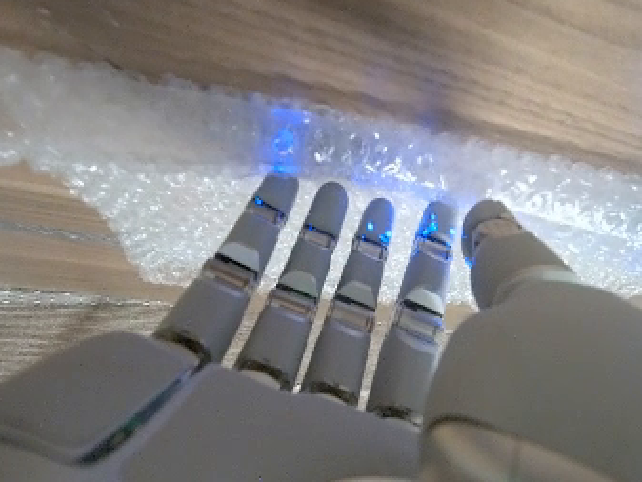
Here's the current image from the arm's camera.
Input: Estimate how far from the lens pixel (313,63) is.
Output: About 13.3 centimetres.
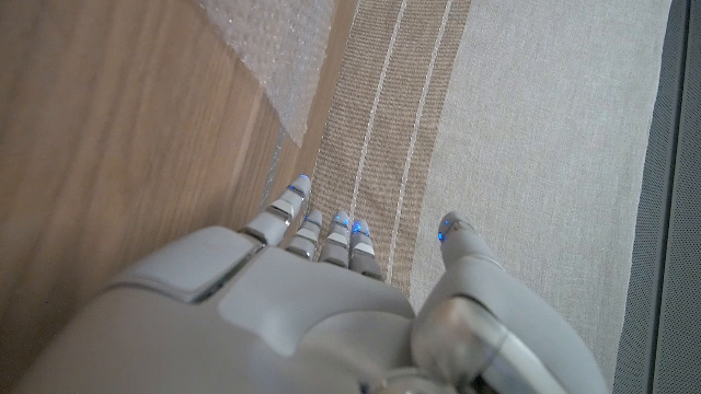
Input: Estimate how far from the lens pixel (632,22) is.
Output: About 65.3 centimetres.
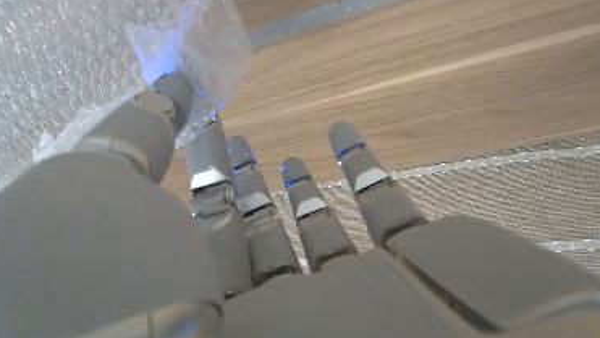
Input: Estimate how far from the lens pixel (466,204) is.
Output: About 50.1 centimetres.
